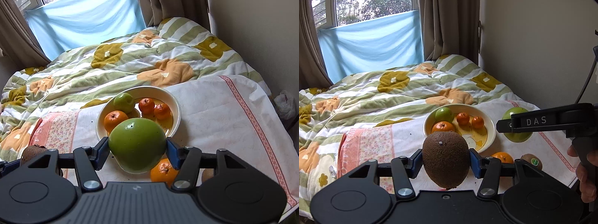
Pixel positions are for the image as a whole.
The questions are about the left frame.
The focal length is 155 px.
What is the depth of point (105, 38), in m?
1.481
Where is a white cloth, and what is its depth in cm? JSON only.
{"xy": [216, 110], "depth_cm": 33.4}
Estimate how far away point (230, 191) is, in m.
0.045
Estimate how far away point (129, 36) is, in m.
1.247
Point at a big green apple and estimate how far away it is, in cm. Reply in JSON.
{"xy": [137, 143], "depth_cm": 11.4}
